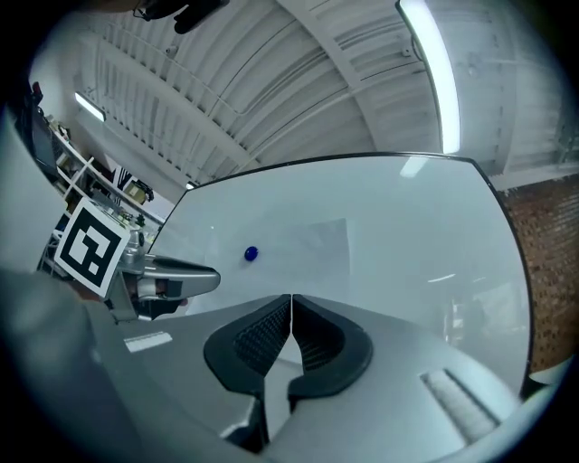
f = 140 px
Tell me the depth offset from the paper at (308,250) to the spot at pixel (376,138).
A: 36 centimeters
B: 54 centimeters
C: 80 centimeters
C: 80 centimeters
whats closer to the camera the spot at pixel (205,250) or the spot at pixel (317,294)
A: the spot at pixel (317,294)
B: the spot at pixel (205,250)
A: the spot at pixel (317,294)
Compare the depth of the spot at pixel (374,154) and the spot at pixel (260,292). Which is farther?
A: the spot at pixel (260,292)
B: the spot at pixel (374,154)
B: the spot at pixel (374,154)
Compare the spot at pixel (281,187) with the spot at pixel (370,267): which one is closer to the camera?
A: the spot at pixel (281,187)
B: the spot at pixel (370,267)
B: the spot at pixel (370,267)
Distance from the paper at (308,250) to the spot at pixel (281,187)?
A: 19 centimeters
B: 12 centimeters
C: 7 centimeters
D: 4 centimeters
A: 19 centimeters
